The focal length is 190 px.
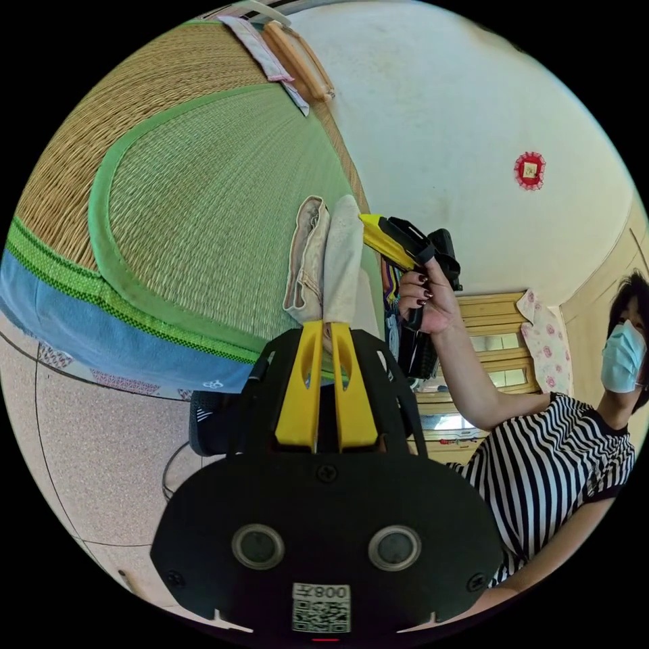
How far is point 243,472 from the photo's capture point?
0.046m

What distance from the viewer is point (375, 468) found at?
48 millimetres

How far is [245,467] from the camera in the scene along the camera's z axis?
48 millimetres

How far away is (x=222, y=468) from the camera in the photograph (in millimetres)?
46

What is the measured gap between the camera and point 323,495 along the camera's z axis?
42 mm

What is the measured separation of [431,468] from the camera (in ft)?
0.152

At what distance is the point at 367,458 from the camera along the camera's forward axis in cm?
5.1

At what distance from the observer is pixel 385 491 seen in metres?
0.042

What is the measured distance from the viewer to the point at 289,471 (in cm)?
4.8
